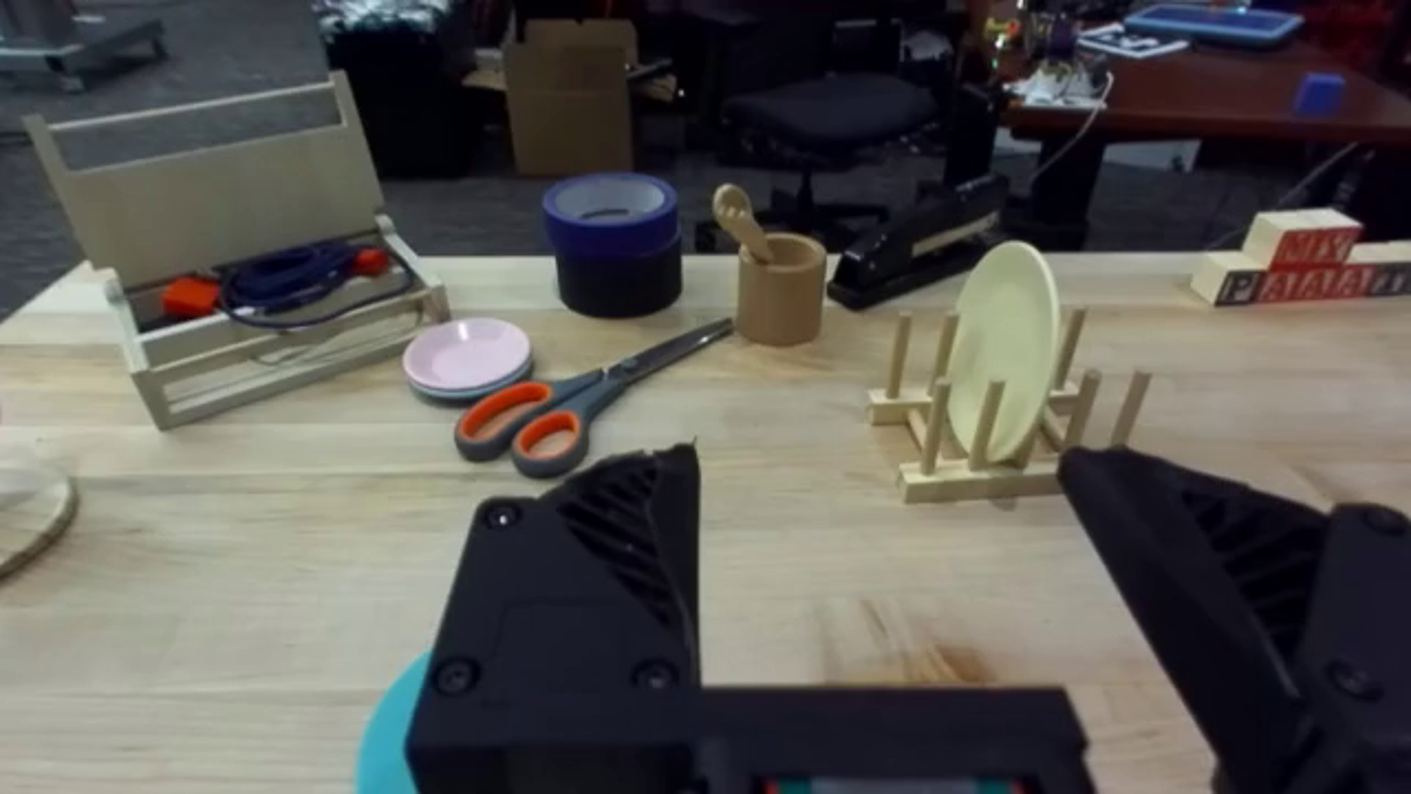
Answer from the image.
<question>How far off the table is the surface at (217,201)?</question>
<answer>8.8 centimeters</answer>
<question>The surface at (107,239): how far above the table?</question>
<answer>7.7 centimeters</answer>
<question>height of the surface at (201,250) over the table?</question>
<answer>5.8 centimeters</answer>
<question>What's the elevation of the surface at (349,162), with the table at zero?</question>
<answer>9.8 centimeters</answer>
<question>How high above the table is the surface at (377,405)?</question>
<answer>0.0 centimeters</answer>
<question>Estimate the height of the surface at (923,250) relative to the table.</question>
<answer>2.5 centimeters</answer>
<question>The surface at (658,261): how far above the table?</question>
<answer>3.9 centimeters</answer>
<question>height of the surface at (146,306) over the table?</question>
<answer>3.7 centimeters</answer>
